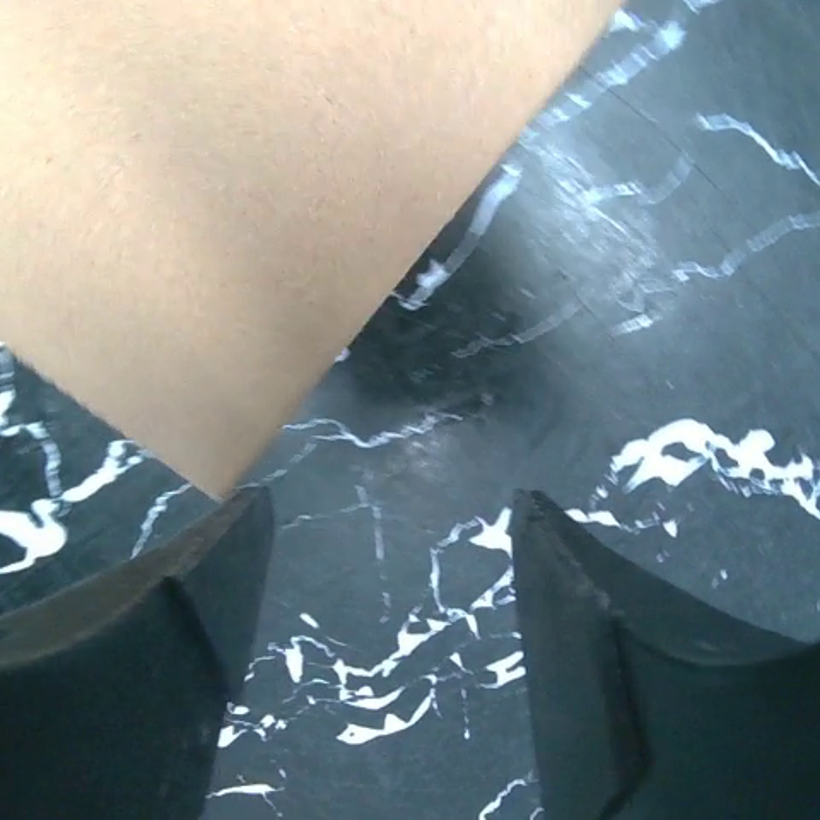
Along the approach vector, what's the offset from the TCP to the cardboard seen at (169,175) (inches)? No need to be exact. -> 1 inch
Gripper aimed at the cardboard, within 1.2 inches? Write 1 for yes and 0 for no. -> 0
